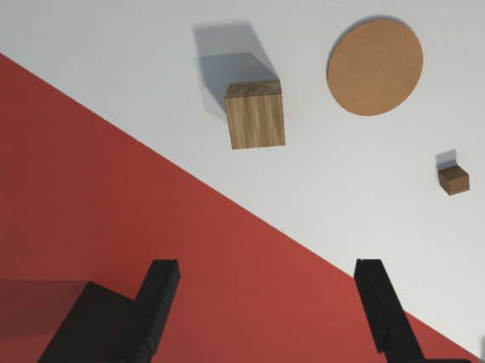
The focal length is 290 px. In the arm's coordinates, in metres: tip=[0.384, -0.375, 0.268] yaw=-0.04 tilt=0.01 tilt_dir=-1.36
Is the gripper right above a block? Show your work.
Block: at (255, 114)
Going straight down, the gripper lands at: (267, 119)
Gap right in the image ≈ -0.011 m
Gap up in the image ≈ 0.006 m
Image right, in the arm's axes = (cos(yaw), sin(yaw)) = (cos(-0.04), sin(-0.04)) = (0.999, -0.040)
Image up, in the arm's axes = (-sin(yaw), cos(yaw)) = (0.040, 0.999)
Move = gap right × image right + gap up × image up = -0.011 × (0.999, -0.040) + 0.006 × (0.040, 0.999) = (-0.011, 0.006) m
Goal = tip + move = (0.384, -0.375) + (-0.011, 0.006) = (0.373, -0.369) m
Distance to move = √((-0.011)² + 0.006²) = 0.013 m
Lined up (within 0.02 m)? 0.013 < 0.02, so yes
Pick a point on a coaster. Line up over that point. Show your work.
Coaster: at (375, 67)
Going straight down, the gripper lands at: (267, 119)
Gap right in the image ≈ 0.118 m
Gap up in the image ≈ 0.042 m
Image right, in the arm's axes = (cos(yaw), sin(yaw)) = (cos(-0.04), sin(-0.04)) = (0.999, -0.040)
Image up, in the arm's axes = (-sin(yaw), cos(yaw)) = (0.040, 0.999)
Move = gap right × image right + gap up × image up = 0.118 × (0.999, -0.040) + 0.042 × (0.040, 0.999) = (0.120, 0.037) m
Goal = tip + move = (0.384, -0.375) + (0.120, 0.037) = (0.504, -0.338) m
Distance to move = √(0.120² + 0.037²) = 0.126 m
Lined up already (within 0.02 m)? 0.126 ≥ 0.02, so no
